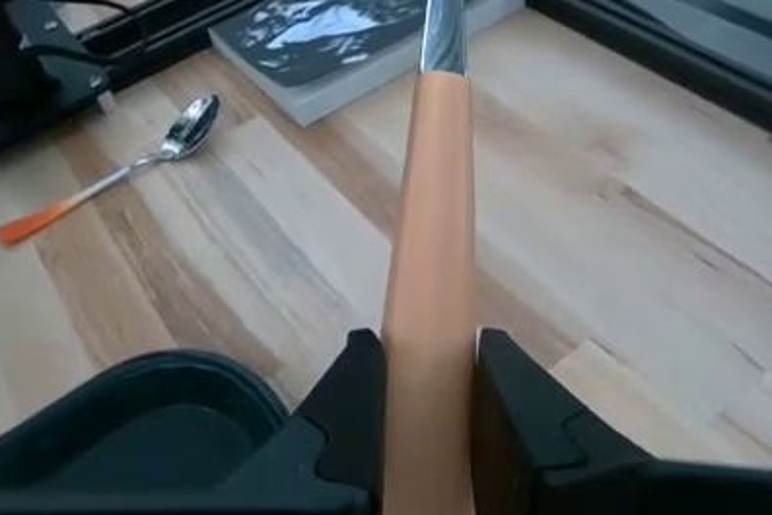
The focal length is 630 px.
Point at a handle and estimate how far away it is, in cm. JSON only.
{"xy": [428, 304], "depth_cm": 10.5}
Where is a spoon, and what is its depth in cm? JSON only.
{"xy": [191, 127], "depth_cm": 44.7}
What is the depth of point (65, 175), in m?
0.454
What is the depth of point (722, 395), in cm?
29.2
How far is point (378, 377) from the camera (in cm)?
8.7
